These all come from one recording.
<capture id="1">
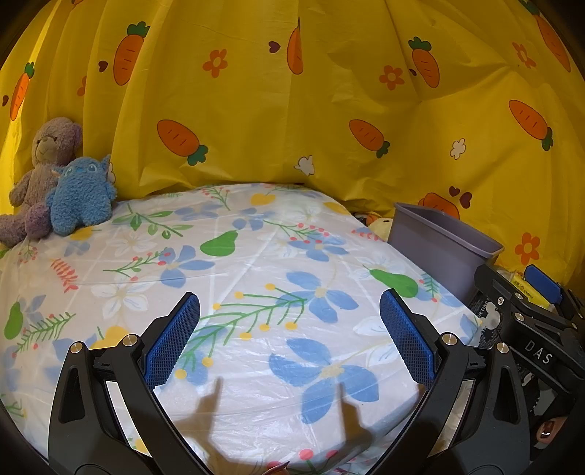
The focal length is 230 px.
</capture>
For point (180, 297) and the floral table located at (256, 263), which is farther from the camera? The floral table located at (256, 263) is further away.
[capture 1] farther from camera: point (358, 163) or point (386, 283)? Probably point (358, 163).
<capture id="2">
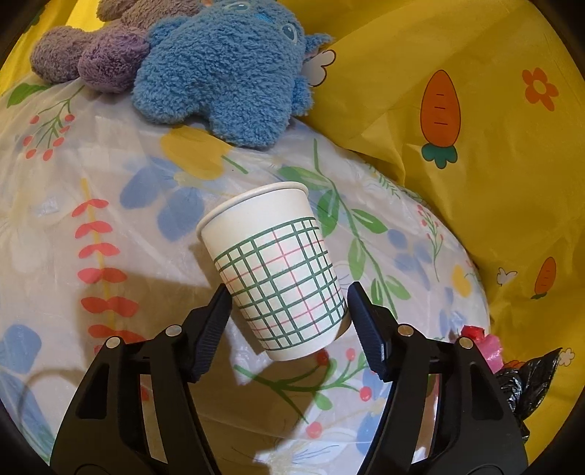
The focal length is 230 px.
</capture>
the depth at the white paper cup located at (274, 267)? Maybe 3.6 inches.
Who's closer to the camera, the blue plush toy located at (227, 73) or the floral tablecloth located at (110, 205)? the floral tablecloth
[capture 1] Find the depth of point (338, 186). The depth is 26.3 inches.
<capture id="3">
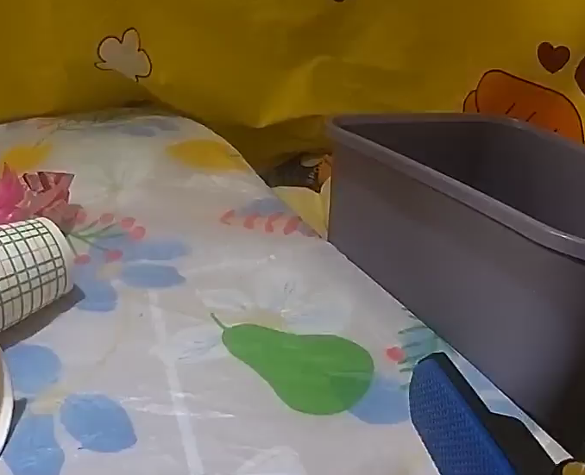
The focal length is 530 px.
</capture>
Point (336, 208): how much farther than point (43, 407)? Point (336, 208) is 5.4 inches farther back.
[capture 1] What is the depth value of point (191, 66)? 16.2 inches, roughly.
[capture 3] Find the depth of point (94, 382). About 9.7 inches from the camera.
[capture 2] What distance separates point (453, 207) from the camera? Around 12.6 inches.
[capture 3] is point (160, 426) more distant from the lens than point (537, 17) No
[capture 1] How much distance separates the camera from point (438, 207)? It's 22.9 inches away.
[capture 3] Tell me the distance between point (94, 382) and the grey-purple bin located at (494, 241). Just about 8.2 inches.
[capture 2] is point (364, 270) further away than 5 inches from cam Yes
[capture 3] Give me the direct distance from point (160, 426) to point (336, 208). roughly 7.7 inches
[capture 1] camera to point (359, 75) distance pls Roughly 20.7 inches.
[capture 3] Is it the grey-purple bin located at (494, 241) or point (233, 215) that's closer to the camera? Looks like the grey-purple bin located at (494, 241).
